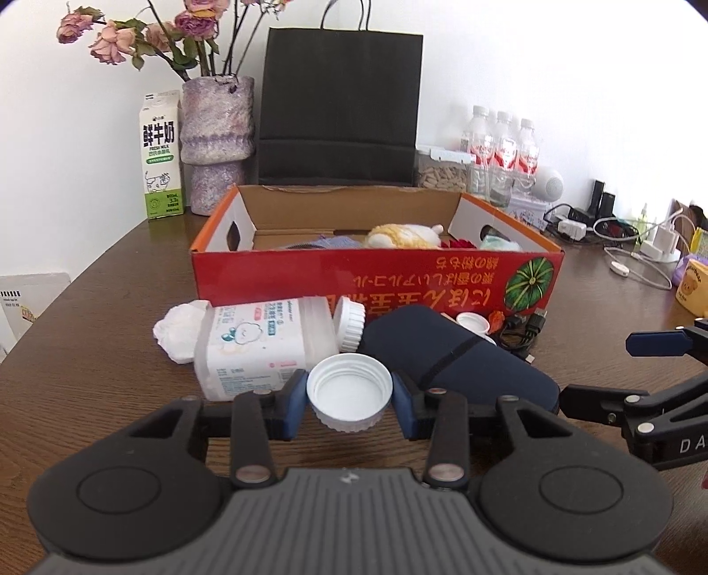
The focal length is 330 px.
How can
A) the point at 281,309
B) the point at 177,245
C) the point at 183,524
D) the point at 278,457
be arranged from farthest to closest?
the point at 177,245 > the point at 281,309 > the point at 278,457 > the point at 183,524

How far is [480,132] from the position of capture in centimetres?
56.6

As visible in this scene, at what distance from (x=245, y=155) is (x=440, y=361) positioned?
0.47 meters

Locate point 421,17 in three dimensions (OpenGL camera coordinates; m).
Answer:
(0.142, 0.558, -0.472)

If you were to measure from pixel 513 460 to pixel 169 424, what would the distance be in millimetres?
90

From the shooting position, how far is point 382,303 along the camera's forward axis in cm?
26.2

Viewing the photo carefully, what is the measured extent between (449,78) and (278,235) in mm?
479

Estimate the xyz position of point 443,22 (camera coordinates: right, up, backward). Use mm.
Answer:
(189, 556, -479)

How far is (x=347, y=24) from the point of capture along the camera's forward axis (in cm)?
47.3

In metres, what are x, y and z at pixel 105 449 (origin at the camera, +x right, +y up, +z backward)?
(-0.057, -0.036, -0.055)

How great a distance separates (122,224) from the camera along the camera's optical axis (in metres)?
0.61

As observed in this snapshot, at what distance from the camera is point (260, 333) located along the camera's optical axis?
18.7 cm

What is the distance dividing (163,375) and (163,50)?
53.0 centimetres

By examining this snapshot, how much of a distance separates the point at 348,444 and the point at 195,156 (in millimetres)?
492

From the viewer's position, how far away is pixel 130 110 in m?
0.49

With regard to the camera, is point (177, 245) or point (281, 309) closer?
point (281, 309)

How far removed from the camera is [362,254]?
0.23 m

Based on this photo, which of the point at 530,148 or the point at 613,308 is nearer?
the point at 613,308

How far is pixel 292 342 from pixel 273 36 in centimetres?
50.4

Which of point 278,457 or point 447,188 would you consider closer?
point 278,457

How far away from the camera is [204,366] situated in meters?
0.17

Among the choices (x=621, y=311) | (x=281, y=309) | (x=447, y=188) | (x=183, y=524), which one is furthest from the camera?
(x=447, y=188)

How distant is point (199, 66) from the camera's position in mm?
424
